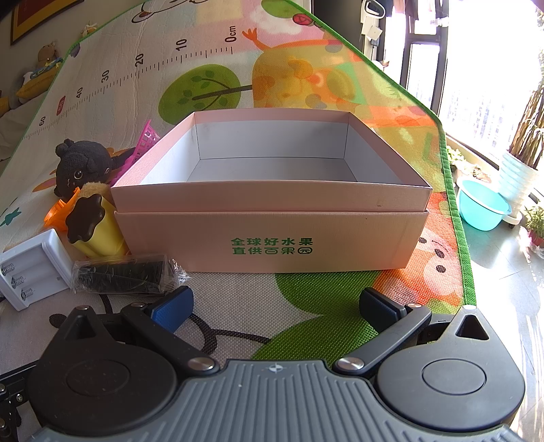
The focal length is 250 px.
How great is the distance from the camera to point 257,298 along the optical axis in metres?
0.158

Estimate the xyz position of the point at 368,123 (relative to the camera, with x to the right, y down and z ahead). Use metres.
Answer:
(0.152, -0.178, 0.373)

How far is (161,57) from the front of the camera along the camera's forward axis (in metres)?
0.399

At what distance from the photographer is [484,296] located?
0.810 meters

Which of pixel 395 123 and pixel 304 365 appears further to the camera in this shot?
pixel 395 123

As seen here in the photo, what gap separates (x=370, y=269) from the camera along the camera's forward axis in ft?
0.557

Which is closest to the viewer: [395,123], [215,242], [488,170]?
[215,242]

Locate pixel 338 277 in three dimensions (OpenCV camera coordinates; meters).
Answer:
(0.043, 0.032, 0.172)

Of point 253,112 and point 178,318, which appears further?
point 253,112

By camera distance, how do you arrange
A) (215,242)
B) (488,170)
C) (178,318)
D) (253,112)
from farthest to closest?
(488,170), (253,112), (215,242), (178,318)

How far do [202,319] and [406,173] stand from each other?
0.169 meters

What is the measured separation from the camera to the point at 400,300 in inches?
6.09

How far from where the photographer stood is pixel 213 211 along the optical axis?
141 millimetres

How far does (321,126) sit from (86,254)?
0.285m

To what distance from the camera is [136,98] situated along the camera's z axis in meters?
0.415

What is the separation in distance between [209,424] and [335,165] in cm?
30.9

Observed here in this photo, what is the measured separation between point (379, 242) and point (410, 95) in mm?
403

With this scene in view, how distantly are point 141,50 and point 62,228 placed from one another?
452 mm

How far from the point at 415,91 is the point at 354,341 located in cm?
327.4

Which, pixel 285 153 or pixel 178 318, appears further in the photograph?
pixel 285 153

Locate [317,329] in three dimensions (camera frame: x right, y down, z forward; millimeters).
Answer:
(24, 58, 141)

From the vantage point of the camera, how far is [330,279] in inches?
6.69

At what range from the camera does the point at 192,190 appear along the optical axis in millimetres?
134
